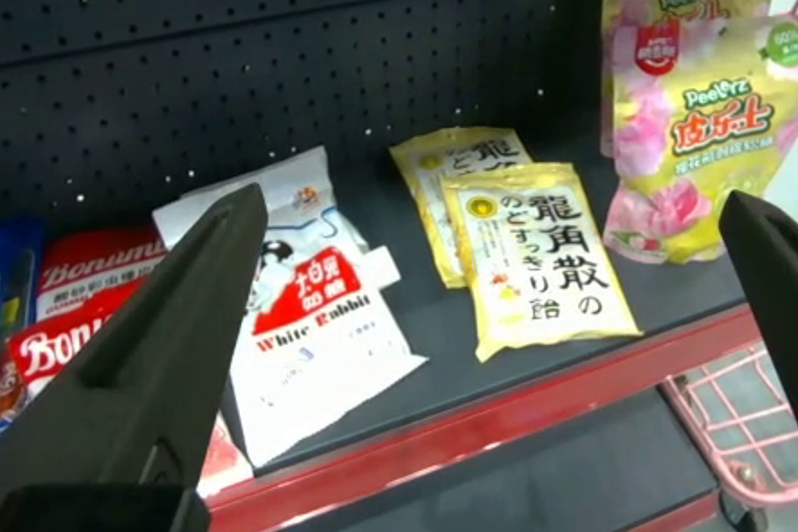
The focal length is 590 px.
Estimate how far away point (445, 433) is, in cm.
43.1
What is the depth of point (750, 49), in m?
0.433
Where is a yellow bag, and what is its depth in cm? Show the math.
Pixel: (532, 253)
Edge pixels: (465, 271), (602, 243)
Size in the image = sqrt((602 - 465)^2 + (271 - 243)^2) = 140 px
Actual size: about 12.3 cm
Depth = focal length * actual size / size in the image = 590 * 12.3 / 140 = 51.8 cm
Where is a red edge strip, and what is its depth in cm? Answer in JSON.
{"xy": [267, 504], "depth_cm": 39.8}
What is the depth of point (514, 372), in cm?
44.5
